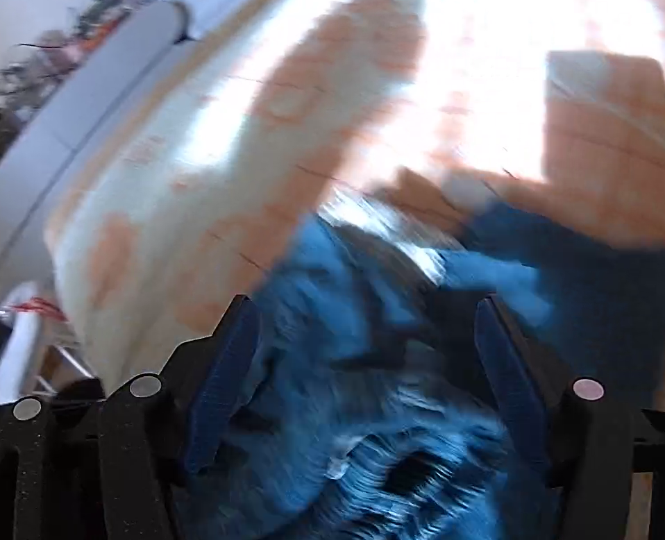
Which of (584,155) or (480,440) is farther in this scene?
(584,155)

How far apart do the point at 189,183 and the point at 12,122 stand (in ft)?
4.669

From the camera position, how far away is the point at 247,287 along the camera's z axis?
0.286 m

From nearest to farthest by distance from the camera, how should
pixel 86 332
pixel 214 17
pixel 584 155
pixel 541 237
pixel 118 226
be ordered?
pixel 541 237
pixel 584 155
pixel 86 332
pixel 118 226
pixel 214 17

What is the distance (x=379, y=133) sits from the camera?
29.9 cm

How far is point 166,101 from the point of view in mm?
600

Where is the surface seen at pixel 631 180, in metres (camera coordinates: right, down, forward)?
(0.153, -0.040, 0.177)

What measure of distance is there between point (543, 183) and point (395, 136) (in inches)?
4.67

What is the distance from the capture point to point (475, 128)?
0.253m

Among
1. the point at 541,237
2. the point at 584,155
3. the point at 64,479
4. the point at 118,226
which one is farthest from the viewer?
the point at 118,226

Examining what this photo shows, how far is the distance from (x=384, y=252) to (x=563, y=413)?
0.132m

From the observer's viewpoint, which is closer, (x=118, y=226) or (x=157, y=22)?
(x=118, y=226)

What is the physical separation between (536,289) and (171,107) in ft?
1.901

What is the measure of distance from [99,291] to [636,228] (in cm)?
45.7

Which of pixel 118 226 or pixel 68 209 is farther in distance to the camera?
pixel 68 209

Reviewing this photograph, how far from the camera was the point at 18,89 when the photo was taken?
1196 millimetres

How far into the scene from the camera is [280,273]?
205mm

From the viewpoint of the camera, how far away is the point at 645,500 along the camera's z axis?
110 mm

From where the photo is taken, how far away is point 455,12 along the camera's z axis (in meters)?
0.332

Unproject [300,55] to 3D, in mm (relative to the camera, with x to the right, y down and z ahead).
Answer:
(-40, -239, 438)

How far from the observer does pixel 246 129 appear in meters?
0.405

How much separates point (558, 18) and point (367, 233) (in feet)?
0.804

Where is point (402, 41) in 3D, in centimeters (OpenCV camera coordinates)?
(6.4, -20.8, 34.9)
